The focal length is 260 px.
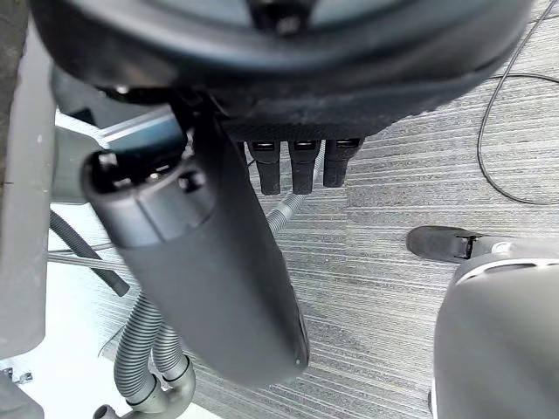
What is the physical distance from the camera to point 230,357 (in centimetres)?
7.0

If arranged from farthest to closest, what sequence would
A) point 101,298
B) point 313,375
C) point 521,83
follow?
point 101,298 → point 313,375 → point 521,83

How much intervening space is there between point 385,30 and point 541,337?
0.620 ft

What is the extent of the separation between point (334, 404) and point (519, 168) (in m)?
0.650

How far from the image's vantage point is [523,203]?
1.597ft

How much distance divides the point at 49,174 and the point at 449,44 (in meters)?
0.239

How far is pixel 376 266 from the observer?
0.609 meters

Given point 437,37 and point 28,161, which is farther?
point 28,161

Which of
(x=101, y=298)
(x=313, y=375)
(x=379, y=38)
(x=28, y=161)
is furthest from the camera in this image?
(x=101, y=298)

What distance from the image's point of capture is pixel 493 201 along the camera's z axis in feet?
1.669

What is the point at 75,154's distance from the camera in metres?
0.264

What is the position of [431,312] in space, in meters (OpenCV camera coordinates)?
(0.309, 0.208, 0.554)

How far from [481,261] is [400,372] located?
17.72 inches

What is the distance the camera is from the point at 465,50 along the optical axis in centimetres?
4.4

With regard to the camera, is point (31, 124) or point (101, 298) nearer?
point (31, 124)

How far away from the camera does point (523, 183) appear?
48.7 centimetres

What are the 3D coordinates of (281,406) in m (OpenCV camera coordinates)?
(-0.004, 0.517, 0.714)

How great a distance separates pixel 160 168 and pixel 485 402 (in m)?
0.179

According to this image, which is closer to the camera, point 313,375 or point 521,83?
point 521,83

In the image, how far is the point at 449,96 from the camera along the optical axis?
0.180ft

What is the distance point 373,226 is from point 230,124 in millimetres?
588

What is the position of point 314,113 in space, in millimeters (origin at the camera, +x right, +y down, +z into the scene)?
(7, -22, 60)

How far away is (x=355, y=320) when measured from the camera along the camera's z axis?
628mm
